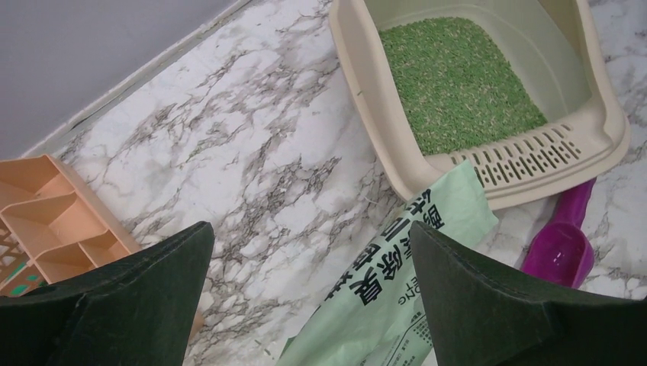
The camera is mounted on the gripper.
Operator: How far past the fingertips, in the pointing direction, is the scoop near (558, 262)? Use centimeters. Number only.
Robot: 9.1
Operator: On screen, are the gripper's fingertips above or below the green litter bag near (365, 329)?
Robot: above
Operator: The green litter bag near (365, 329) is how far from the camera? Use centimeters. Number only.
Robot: 24.6
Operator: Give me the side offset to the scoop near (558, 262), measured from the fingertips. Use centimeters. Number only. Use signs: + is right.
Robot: 27.3
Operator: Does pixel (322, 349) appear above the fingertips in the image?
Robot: no
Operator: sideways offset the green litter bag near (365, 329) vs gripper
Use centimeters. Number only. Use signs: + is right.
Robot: 3.6
